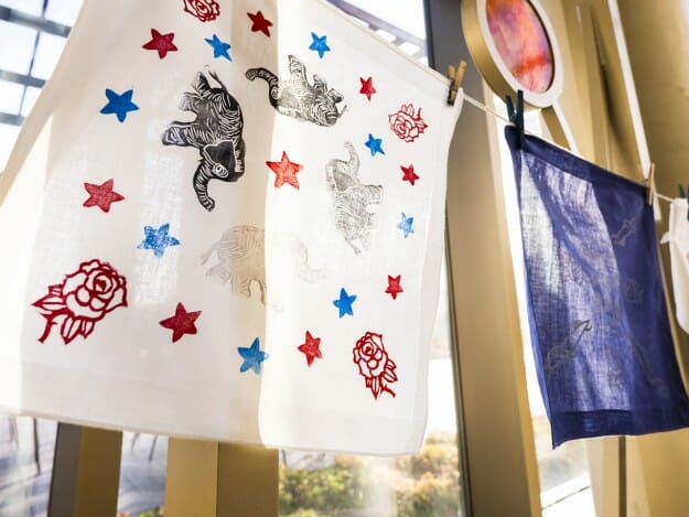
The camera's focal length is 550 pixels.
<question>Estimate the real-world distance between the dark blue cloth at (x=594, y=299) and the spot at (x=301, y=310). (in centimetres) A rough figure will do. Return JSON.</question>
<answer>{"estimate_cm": 56}</answer>
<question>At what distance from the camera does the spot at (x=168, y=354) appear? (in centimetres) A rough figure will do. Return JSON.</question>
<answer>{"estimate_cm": 50}</answer>
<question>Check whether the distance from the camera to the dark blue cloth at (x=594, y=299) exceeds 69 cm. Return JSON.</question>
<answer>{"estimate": true}</answer>
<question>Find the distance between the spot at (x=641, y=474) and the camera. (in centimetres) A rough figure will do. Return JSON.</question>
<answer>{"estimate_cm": 109}</answer>
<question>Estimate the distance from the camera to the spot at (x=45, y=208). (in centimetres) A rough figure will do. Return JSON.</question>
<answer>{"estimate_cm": 46}</answer>
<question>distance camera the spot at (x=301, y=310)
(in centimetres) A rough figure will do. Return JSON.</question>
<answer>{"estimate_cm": 59}</answer>
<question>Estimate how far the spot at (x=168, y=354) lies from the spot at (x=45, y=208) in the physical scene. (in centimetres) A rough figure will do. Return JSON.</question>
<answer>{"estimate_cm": 16}</answer>
